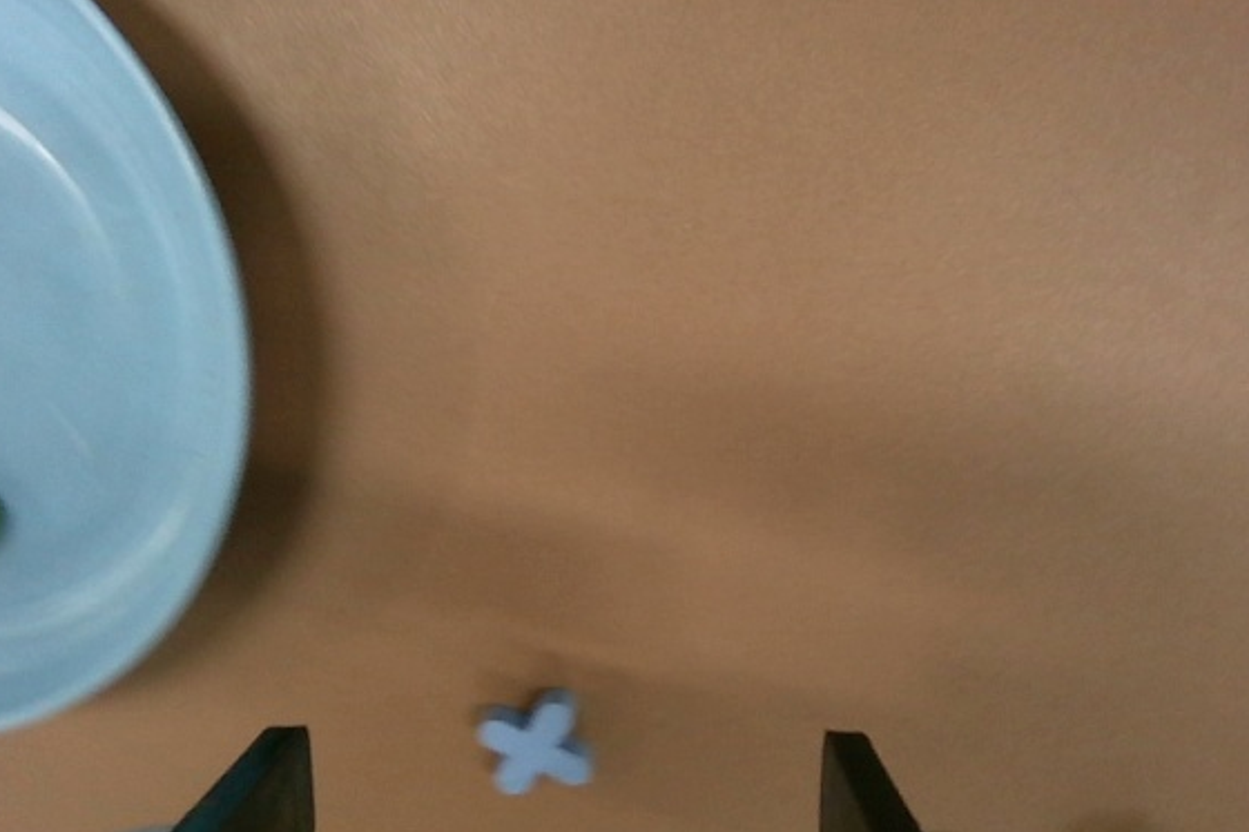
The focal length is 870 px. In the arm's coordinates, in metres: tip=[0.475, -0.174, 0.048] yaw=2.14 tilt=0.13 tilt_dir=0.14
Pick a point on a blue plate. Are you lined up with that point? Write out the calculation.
Blue plate: pixel (56, 311)
Spot straight below the gripper: (591, 653)
Error right in the image: about -0.125 m
Error up in the image: about 0.089 m
Image right, in the arm's axes = (cos(yaw), sin(yaw)) = (cos(2.14), sin(2.14)) = (-0.539, 0.842)
Image up, in the arm's axes = (-sin(yaw), cos(yaw)) = (-0.842, -0.539)
Move = error right * image right + error up * image up = -0.125 * (-0.539, 0.842) + 0.089 * (-0.842, -0.539) = (-0.008, -0.153) m
Target = tip + move = (0.475, -0.174) + (-0.008, -0.153) = (0.467, -0.327) m
Distance to move = sqrt((-0.008)^2 + (-0.153)^2) = 0.153 m
Lined up (within 0.02 m)? 0.153 >= 0.02, so no
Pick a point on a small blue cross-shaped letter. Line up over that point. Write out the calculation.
Small blue cross-shaped letter: pixel (540, 741)
Spot straight below the gripper: (591, 653)
Error right in the image: about -0.013 m
Error up in the image: about -0.021 m
Image right, in the arm's axes = (cos(yaw), sin(yaw)) = (cos(2.14), sin(2.14)) = (-0.539, 0.842)
Image up, in the arm's axes = (-sin(yaw), cos(yaw)) = (-0.842, -0.539)
Move = error right * image right + error up * image up = -0.013 * (-0.539, 0.842) + (-0.021) * (-0.842, -0.539) = (0.025, 0.000) m
Target = tip + move = (0.475, -0.174) + (0.025, 0.000) = (0.500, -0.174) m
Distance to move = sqrt(0.025^2 + 0.000^2) = 0.025 m
Lined up to begin with (within 0.02 m)? 0.025 >= 0.02, so no
